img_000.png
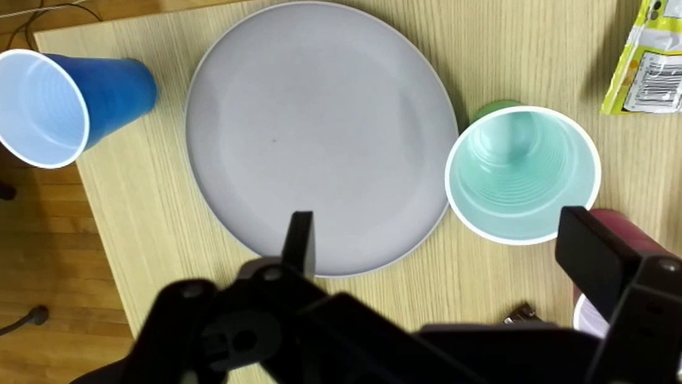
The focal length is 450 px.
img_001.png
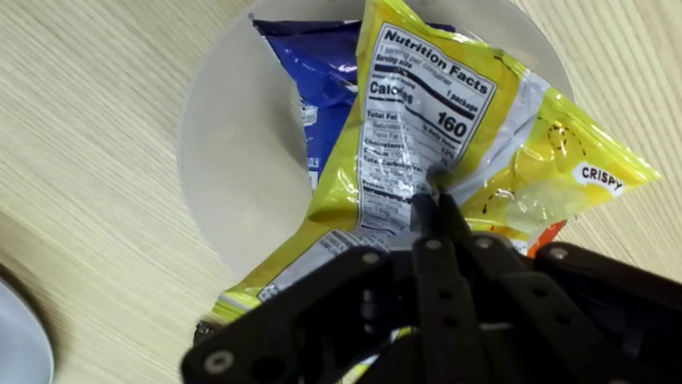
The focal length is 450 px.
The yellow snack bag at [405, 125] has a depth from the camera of 16.5 centimetres.
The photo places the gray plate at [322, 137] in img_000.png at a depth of 42.7 centimetres.
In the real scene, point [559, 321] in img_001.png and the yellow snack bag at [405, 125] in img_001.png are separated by 9.3 centimetres, point to point.
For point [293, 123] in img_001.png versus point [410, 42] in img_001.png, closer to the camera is point [410, 42] in img_001.png.
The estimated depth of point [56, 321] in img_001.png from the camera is 39.6 centimetres.
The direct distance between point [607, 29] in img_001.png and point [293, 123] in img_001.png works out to 20.3 centimetres.
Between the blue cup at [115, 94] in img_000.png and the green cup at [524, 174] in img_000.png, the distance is 34.7 centimetres.
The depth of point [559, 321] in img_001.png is 8.9 centimetres.
